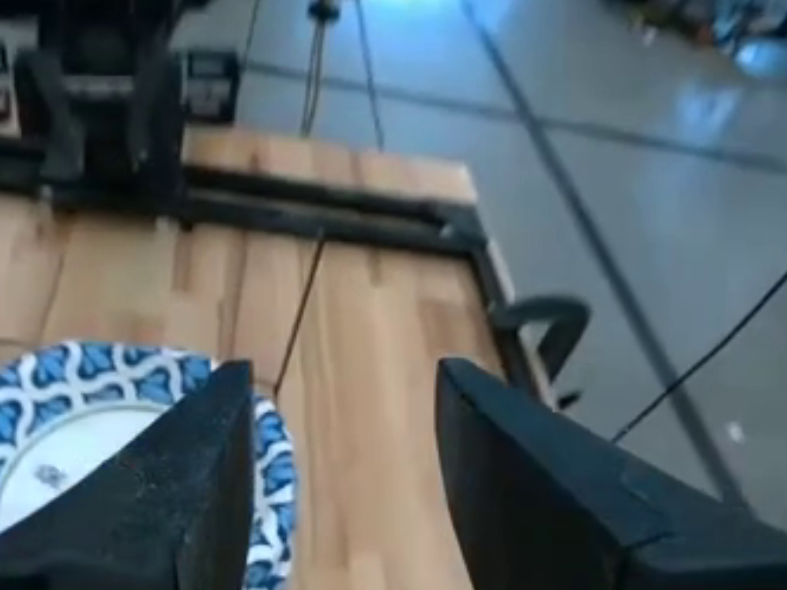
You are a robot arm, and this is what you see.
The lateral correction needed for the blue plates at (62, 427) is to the left.
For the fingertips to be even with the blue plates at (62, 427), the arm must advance 286 mm.
